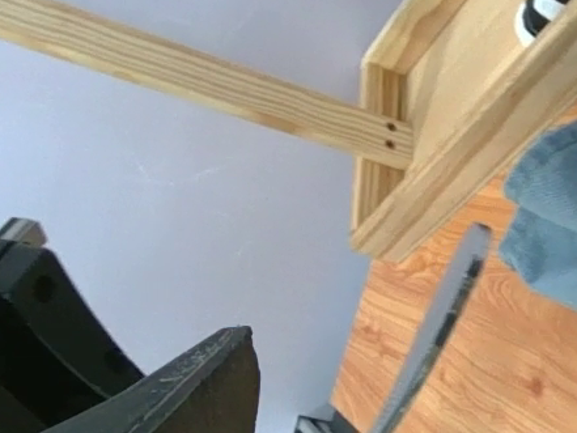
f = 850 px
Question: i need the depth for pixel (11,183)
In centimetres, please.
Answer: 84.6 cm

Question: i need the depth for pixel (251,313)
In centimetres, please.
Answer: 91.4 cm

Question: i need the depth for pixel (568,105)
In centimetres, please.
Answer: 58.1 cm

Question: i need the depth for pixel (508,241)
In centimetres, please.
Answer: 54.7 cm

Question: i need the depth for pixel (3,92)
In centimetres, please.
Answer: 83.2 cm

